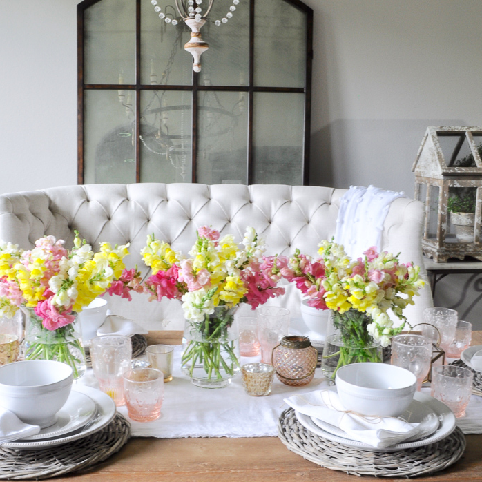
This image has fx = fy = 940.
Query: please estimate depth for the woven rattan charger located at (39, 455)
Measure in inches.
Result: 69.1
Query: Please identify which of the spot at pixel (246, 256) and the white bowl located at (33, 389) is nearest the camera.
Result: white bowl located at (33, 389)
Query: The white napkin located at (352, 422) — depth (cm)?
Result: 178.5
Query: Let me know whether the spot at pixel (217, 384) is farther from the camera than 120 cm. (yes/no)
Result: yes
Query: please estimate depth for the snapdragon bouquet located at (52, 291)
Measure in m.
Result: 1.946
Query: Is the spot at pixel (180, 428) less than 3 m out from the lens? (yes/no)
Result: yes
